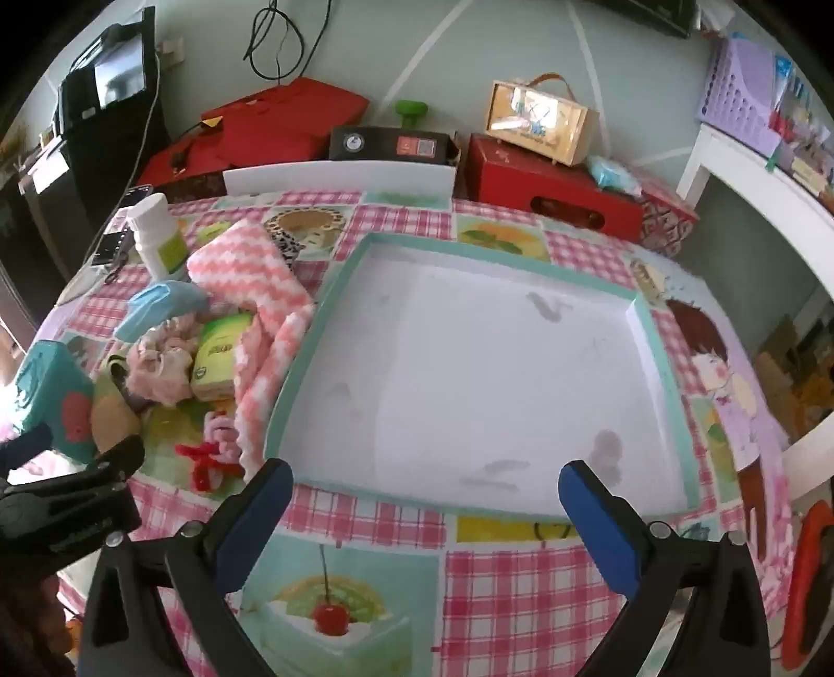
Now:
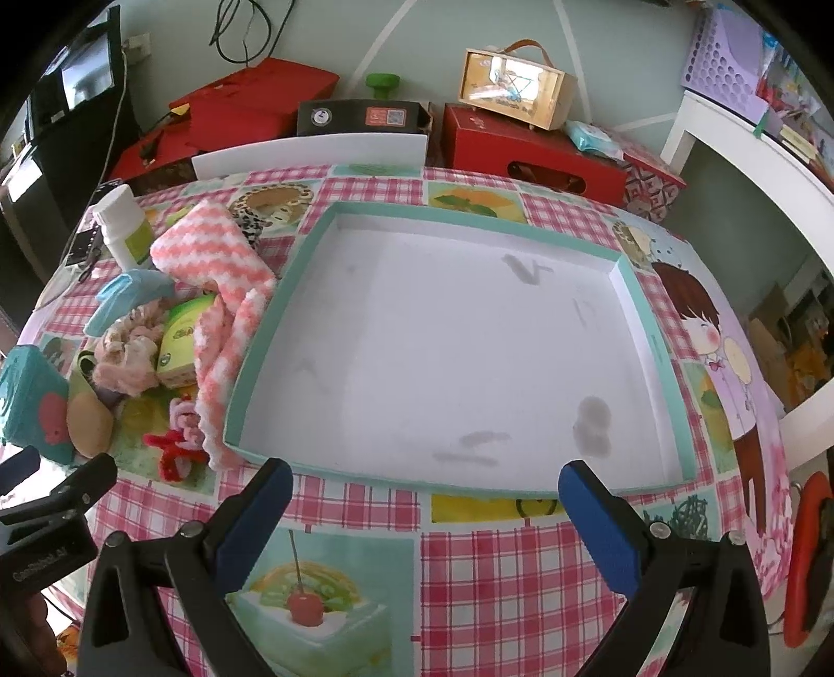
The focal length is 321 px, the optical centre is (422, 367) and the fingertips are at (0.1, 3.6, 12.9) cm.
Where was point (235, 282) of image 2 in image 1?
[275, 304]
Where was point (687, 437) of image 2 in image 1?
[693, 468]
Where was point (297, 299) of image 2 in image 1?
[333, 324]
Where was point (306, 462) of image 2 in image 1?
[337, 479]
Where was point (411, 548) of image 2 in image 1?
[436, 565]
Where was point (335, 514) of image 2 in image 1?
[366, 531]
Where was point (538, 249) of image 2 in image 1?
[559, 287]
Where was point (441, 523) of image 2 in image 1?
[465, 543]
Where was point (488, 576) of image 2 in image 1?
[506, 592]
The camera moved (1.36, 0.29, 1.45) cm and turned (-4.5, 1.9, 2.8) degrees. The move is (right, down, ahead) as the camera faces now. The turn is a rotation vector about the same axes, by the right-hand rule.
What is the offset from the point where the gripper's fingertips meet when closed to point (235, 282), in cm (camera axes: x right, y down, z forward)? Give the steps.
In image 1: (275, 304)
Lens distortion: too large to triangulate
Depth ≈ 19.1 cm
Right of the camera ≈ -13.0 cm
Down from the camera ≈ -5.9 cm
Offset = (right, down, depth) - fingertips = (-13.0, -5.9, 19.1) - (0.1, 3.6, 12.9) = (-13.1, -9.5, 6.2) cm
Would closing now pinch that exact spot? no
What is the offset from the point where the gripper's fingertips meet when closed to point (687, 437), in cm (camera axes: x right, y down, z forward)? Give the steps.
In image 1: (693, 468)
Lens distortion: too large to triangulate
Depth ≈ 16.7 cm
Right of the camera ≈ 18.9 cm
Down from the camera ≈ 5.0 cm
Offset = (right, down, depth) - fingertips = (18.9, 5.0, 16.7) - (0.1, 3.6, 12.9) = (18.8, 1.4, 3.8) cm
Would closing now pinch that exact spot? no
